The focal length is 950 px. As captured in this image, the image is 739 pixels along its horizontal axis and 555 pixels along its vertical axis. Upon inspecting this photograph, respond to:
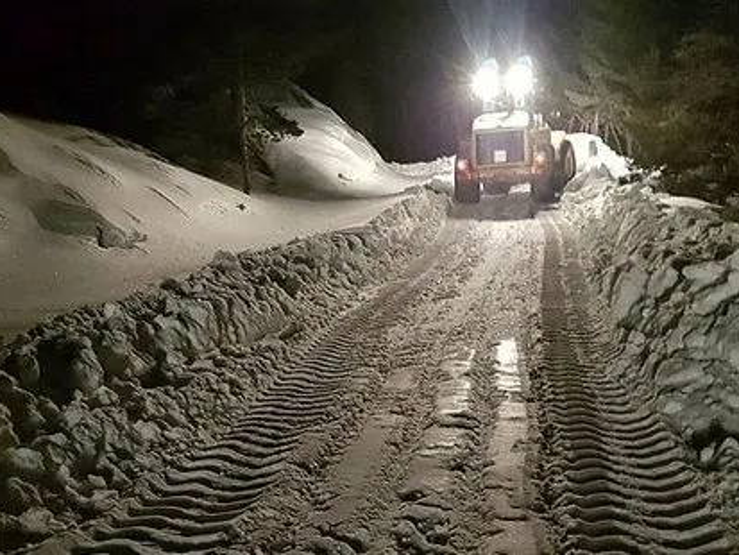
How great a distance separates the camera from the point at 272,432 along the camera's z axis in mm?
7213

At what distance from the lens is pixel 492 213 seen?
68.5 feet

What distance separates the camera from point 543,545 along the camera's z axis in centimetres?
525

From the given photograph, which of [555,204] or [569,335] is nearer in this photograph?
[569,335]

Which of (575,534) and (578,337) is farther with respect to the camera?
(578,337)

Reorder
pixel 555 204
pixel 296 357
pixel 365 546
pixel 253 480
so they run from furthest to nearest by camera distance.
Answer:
pixel 555 204
pixel 296 357
pixel 253 480
pixel 365 546

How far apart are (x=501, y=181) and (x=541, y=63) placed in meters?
31.5

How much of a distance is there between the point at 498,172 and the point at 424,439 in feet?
51.7

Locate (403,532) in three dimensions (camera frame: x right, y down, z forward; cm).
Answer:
(19, 146, 545)

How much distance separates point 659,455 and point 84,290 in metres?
7.73

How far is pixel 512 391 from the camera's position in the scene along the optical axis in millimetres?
7940

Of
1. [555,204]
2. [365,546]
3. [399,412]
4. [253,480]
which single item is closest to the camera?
[365,546]

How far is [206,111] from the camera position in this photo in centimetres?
2210

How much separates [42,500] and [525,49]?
181ft

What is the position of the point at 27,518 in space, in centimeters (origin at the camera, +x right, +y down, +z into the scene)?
(-200, 141, 553)

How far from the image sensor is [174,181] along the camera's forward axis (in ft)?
62.8

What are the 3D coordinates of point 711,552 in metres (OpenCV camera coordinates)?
(1.79, 1.44, 5.01)

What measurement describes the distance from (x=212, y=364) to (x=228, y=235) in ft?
29.0

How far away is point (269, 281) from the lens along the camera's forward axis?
1118 centimetres

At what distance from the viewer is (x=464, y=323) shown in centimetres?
1042

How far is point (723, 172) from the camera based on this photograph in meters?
15.7

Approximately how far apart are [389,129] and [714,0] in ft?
135

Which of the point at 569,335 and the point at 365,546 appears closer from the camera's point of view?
the point at 365,546
